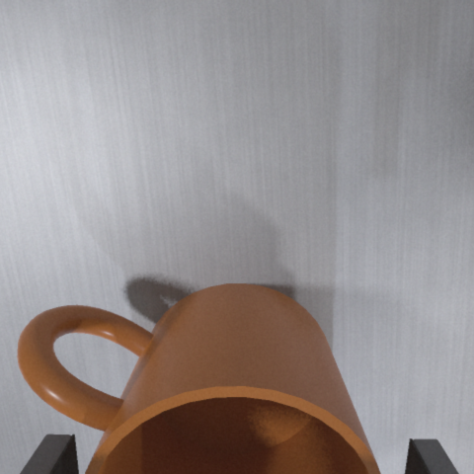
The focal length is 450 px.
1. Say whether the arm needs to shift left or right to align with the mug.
left
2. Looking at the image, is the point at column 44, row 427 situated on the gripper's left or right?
left
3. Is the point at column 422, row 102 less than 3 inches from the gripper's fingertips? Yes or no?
no
